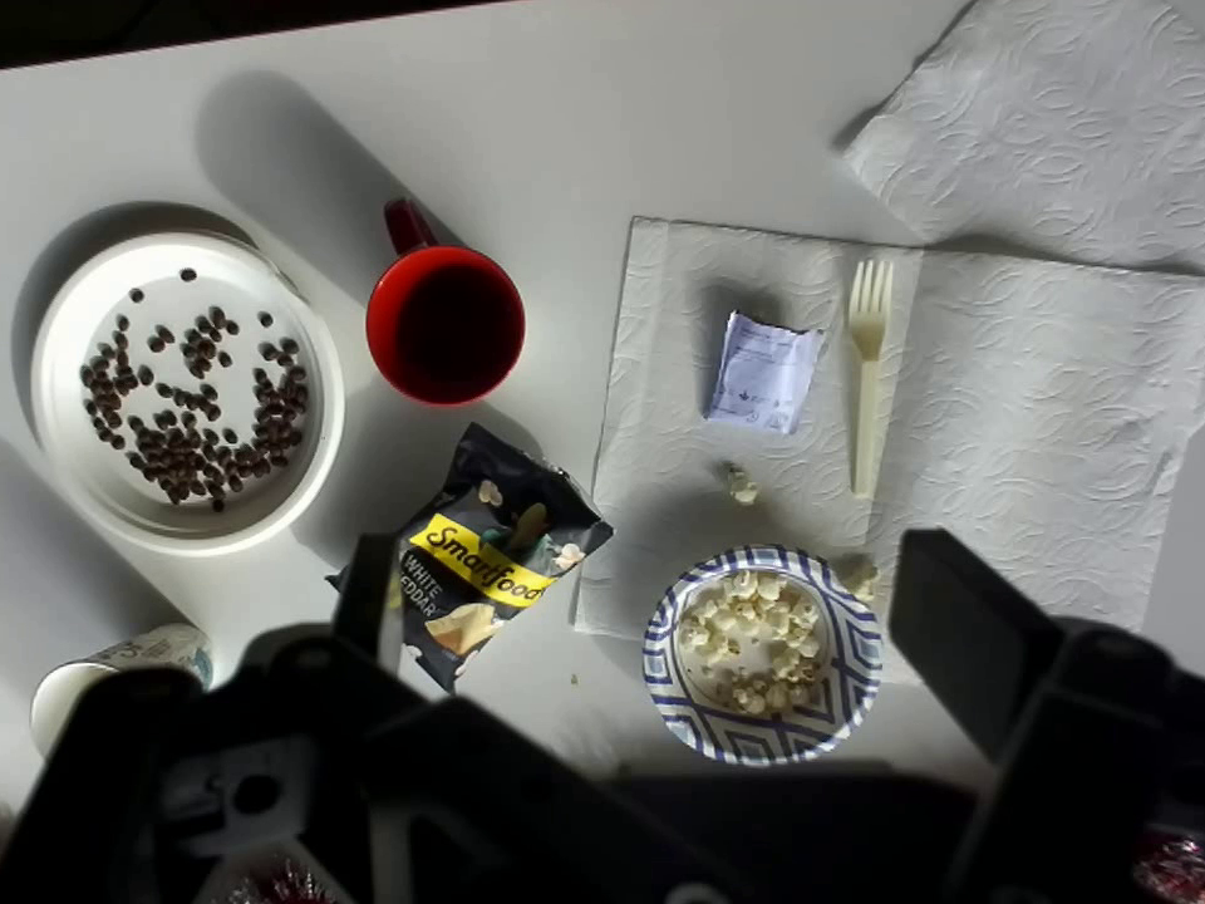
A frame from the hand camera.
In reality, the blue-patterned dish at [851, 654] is 14.5 centimeters wide.
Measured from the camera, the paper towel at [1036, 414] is 57.4 centimeters away.
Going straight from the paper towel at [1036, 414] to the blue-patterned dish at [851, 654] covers 18.8 centimeters.
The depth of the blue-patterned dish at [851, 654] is 58.7 centimeters.
